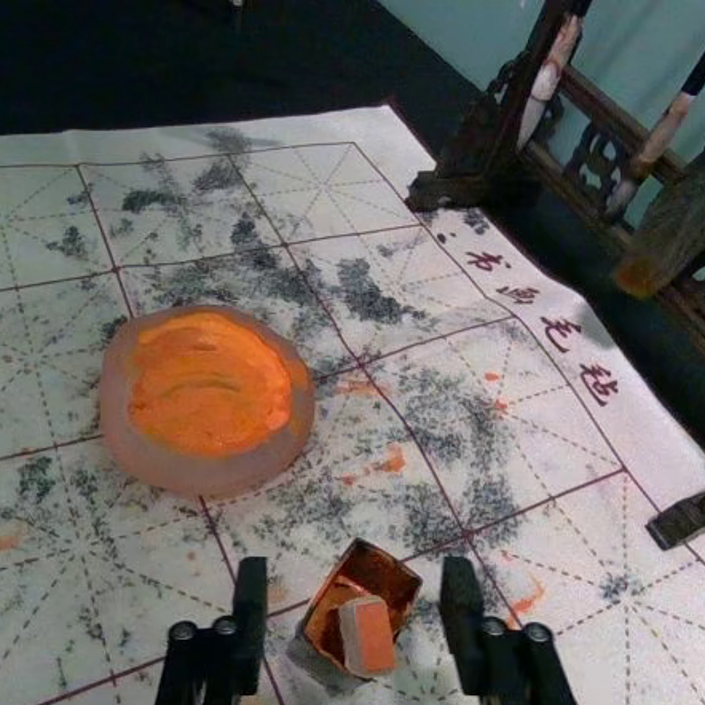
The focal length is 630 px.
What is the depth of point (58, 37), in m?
0.48
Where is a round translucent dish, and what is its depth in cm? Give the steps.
Pixel: (176, 362)
Endpoints: (101, 401), (313, 401)
Size in pixels = 313 - 101 = 212 px
Actual size ≈ 9.1 cm
Depth = focal length × actual size / size in pixels = 630 × 9.1 / 212 = 27.0 cm
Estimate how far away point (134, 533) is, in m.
0.24
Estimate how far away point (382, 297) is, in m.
0.36
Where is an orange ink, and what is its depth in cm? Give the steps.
Pixel: (211, 389)
Endpoints: (135, 350), (284, 425)
Size in pixels = √((284 - 135)² + (425 - 350)²) = 167 px
Actual size ≈ 7.7 cm
Depth = focal length × actual size / size in pixels = 630 × 7.7 / 167 = 29.0 cm
